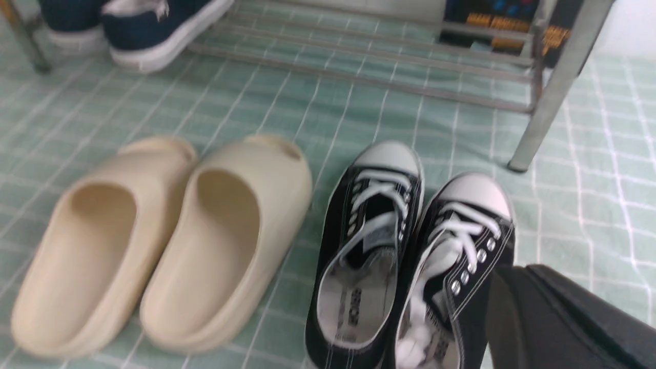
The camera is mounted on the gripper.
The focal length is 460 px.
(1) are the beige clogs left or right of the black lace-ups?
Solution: They're to the left of the black lace-ups.
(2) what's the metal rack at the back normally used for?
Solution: It's normally used for storing shoes off the floor.
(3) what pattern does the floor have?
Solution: small square tile grid
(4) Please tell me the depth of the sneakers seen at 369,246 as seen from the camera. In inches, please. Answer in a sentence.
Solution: Measured from the camera, the sneakers seen at 369,246 are 15.4 inches away.
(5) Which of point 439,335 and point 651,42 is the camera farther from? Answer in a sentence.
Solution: Of point 439,335 and point 651,42, the one with the larger depth is point 651,42.
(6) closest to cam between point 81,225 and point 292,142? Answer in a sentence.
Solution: Of point 81,225 and point 292,142, the lower depth value goes to point 81,225.
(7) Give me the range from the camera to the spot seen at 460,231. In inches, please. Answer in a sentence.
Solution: The spot seen at 460,231 lies at roughly 15.9 inches from the camera.
